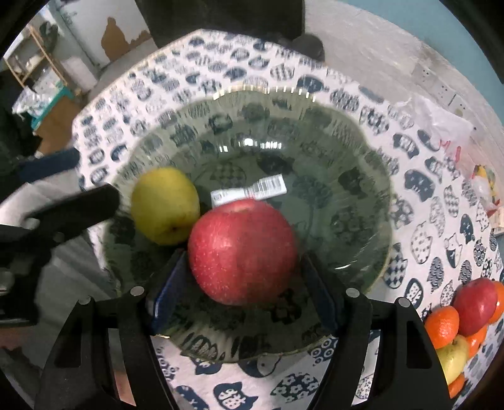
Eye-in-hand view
If this photo were printed on thin paper and held up to a light, would the yellow-green pear look to the left or right of the red apple when seen from the front?
Left
To carry something from the red apple over to the yellow-green pear, which direction in the camera image does the arm travel, left or right?
Left
To focus on the yellow-green pear instead of the red apple, should a photographer set the lens farther or nearer?
Farther
